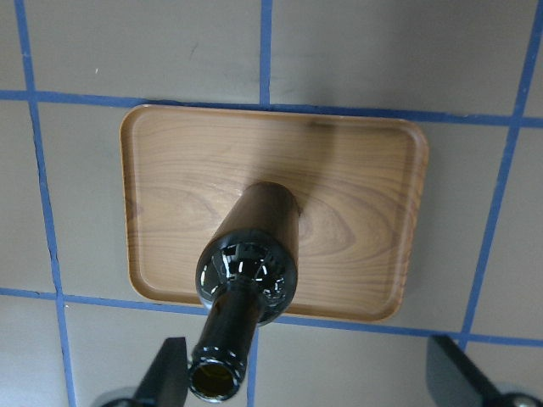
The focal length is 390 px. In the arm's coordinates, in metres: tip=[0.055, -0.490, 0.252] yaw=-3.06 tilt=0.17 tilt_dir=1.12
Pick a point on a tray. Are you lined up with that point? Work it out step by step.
Tray: pixel (353, 171)
Spot straight below the gripper: (307, 195)
Error right in the image: about 0.046 m
Error up in the image: about 0.025 m
Image right, in the arm's axes = (cos(yaw), sin(yaw)) = (cos(-3.06), sin(-3.06)) = (-0.997, -0.082)
Image up, in the arm's axes = (-sin(yaw), cos(yaw)) = (0.082, -0.997)
Move = error right * image right + error up * image up = 0.046 * (-0.997, -0.082) + 0.025 * (0.082, -0.997) = (-0.044, -0.029) m
Target = tip + move = (0.055, -0.490) + (-0.044, -0.029) = (0.011, -0.519) m
Length of the move = sqrt((-0.044)^2 + (-0.029)^2) = 0.053 m
Lined up (within 0.02 m)? 0.053 >= 0.02, so no
